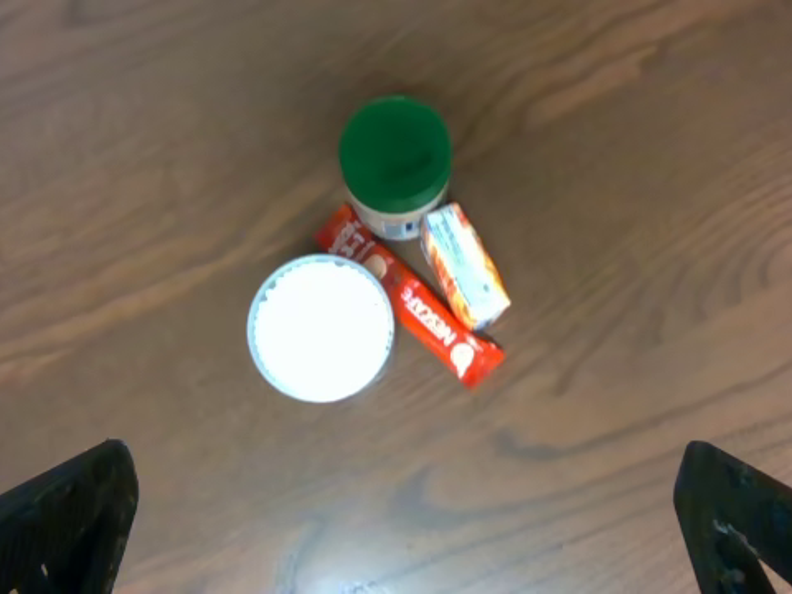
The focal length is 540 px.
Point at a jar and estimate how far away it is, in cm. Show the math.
Pixel: (395, 147)
Opposite edges: (342, 168), (449, 168)
Size in pixels = 449 - 342 = 107 px
True size ≈ 6.1 cm
Distance = focal length · true size / size in pixels = 540 · 6.1 / 107 = 30.8 cm
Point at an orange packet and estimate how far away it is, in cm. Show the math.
Pixel: (467, 353)
Opposite edges: (330, 221), (487, 372)
Size in pixels = √((487 - 330)² + (372 - 221)²) = 218 px
True size ≈ 15.1 cm
Distance = focal length · true size / size in pixels = 540 · 15.1 / 218 = 37.4 cm
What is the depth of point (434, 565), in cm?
34.2
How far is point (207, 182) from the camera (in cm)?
39.8
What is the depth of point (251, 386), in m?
0.368
